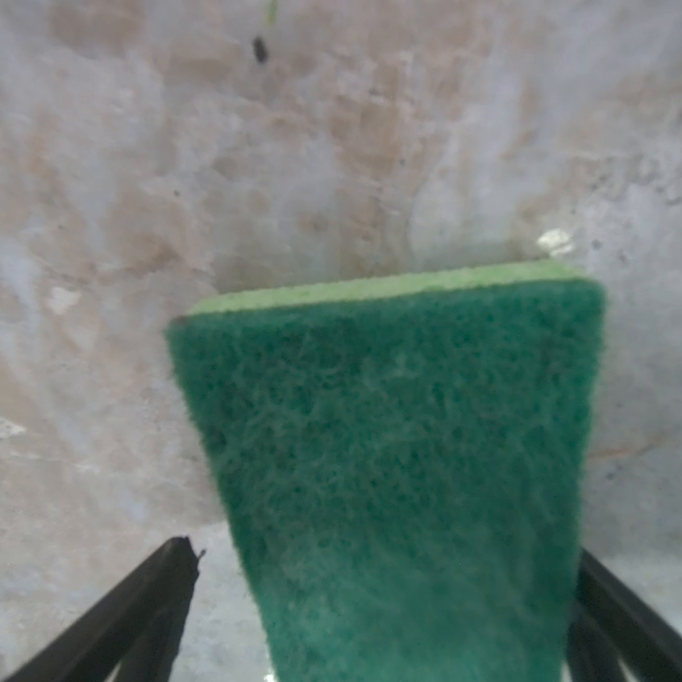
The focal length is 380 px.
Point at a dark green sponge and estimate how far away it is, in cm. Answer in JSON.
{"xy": [434, 583], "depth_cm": 7.7}
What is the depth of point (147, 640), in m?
0.078
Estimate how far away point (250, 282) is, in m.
0.078
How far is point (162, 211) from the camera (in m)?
0.075
